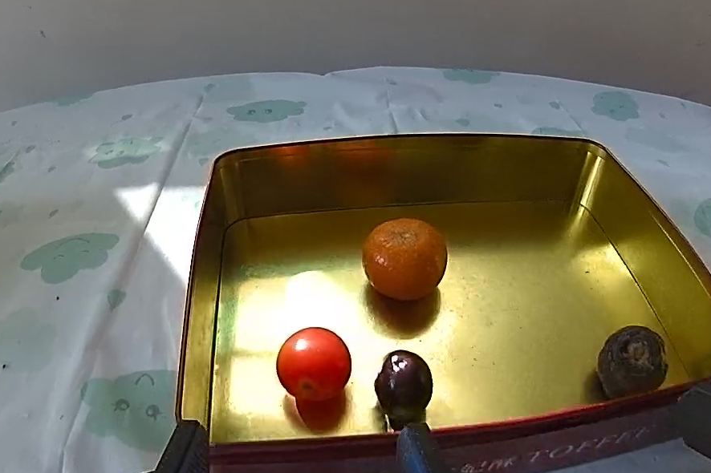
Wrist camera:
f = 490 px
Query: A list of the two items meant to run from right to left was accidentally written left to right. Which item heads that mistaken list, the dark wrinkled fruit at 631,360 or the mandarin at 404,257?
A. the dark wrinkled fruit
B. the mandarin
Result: B
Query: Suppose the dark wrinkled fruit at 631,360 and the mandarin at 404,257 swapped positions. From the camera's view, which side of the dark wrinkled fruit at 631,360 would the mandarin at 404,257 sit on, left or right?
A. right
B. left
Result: A
